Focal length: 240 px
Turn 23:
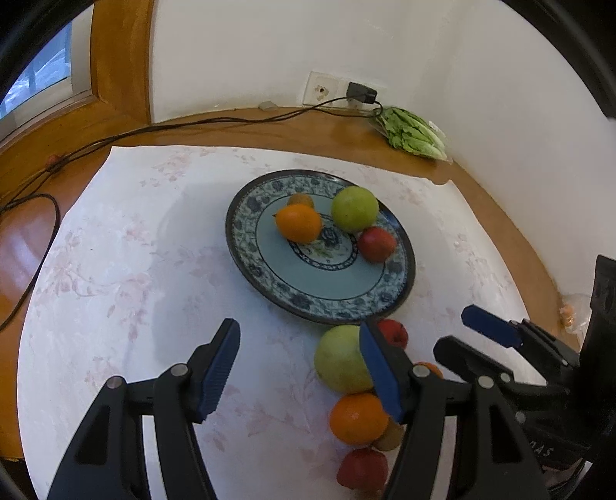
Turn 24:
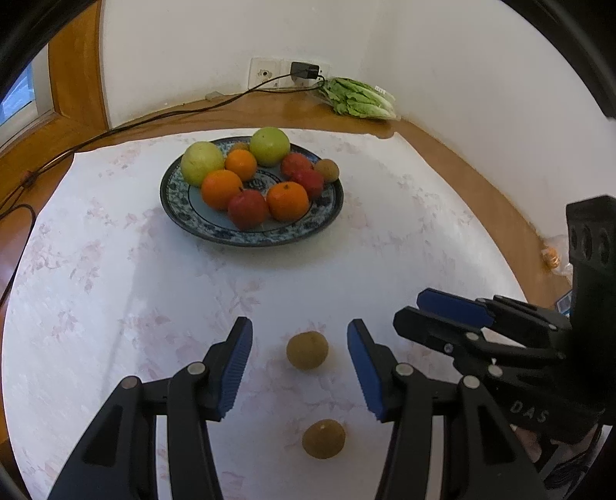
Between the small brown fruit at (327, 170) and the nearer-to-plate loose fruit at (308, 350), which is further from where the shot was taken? small brown fruit
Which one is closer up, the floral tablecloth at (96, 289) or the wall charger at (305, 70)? floral tablecloth
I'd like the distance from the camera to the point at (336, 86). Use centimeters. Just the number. 43.8
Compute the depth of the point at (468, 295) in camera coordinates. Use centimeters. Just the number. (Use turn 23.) 22.5
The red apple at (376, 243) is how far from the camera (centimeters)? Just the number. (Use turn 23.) 19.3
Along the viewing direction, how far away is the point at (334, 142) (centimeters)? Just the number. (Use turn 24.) 32.7
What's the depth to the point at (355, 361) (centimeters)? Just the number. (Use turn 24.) 10.1
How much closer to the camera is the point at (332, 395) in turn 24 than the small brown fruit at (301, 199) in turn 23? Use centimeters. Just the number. 7.5
